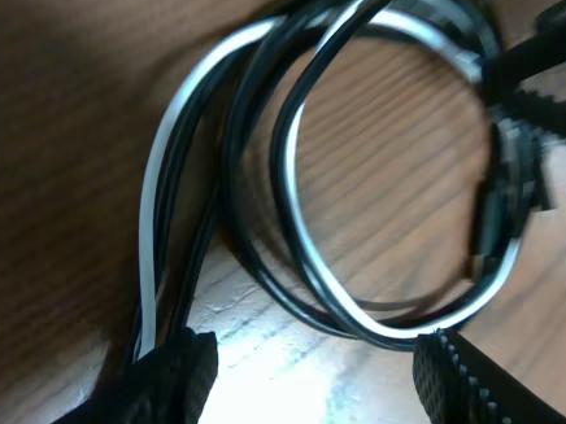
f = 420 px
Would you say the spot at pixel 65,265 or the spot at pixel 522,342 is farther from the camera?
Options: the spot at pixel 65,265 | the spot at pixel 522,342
the spot at pixel 522,342
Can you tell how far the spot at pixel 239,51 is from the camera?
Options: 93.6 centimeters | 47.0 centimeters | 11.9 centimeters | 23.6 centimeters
11.9 centimeters
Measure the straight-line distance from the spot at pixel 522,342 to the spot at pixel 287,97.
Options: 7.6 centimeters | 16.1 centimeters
16.1 centimeters
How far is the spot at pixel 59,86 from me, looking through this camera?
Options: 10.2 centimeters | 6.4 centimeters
10.2 centimeters
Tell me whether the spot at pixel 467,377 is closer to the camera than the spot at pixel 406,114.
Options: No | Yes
Yes
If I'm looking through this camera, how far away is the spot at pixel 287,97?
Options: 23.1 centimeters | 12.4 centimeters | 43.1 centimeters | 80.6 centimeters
12.4 centimeters
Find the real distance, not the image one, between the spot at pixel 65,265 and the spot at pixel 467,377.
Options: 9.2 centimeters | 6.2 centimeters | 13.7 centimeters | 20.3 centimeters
9.2 centimeters
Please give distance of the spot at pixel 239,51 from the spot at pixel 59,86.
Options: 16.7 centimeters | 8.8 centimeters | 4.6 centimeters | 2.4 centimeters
4.6 centimeters
